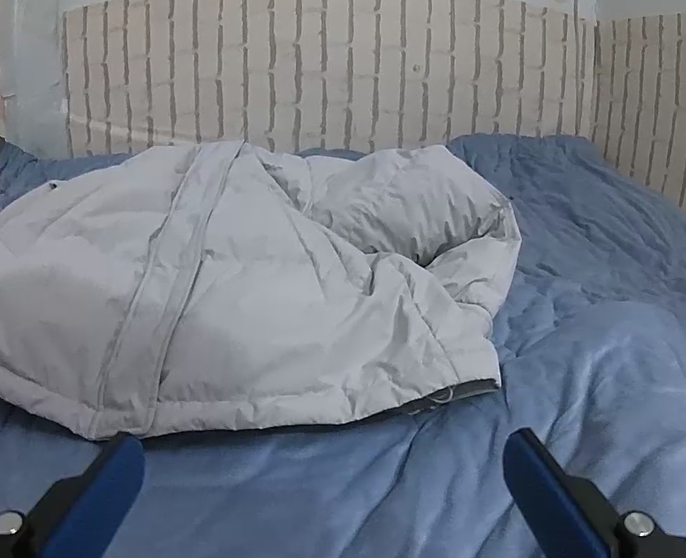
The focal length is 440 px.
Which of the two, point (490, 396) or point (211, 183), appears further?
point (211, 183)

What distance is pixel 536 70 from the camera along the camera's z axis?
1251 millimetres

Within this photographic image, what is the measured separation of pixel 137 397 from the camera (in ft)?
0.92

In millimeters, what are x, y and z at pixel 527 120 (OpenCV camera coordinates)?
(625, -541, 1324)

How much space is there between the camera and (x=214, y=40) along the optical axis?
1179mm

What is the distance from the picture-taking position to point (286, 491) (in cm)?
25.4

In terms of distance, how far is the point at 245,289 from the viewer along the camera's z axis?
347 millimetres

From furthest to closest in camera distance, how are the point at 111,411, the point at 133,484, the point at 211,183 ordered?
the point at 211,183
the point at 111,411
the point at 133,484

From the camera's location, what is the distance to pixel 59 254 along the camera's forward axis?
1.089 ft

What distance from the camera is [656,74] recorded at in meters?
0.91

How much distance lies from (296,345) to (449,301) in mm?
130

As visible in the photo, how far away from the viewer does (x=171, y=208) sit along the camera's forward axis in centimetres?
43.8

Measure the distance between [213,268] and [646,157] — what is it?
4.046 ft

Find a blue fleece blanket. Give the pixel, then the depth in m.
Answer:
(639, 406), 0.222 m

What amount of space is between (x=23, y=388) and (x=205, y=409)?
0.15m

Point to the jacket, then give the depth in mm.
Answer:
(222,293), 342 mm

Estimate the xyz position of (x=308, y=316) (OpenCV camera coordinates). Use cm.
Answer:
(-2.7, 2.8, 33.5)

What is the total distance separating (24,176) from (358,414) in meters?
1.33

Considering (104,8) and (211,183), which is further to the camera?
(104,8)
